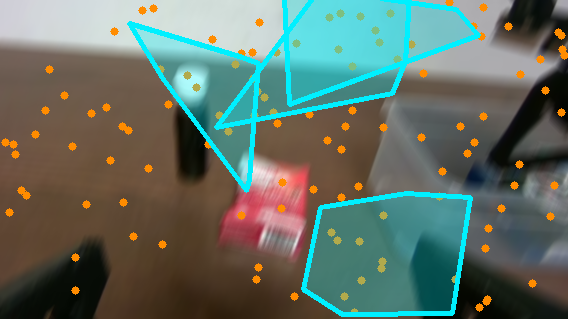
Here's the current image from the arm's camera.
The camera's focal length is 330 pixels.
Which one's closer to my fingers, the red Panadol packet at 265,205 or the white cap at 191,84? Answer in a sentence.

Relative to the fingertips, the closer of the red Panadol packet at 265,205 and the white cap at 191,84 is the red Panadol packet.

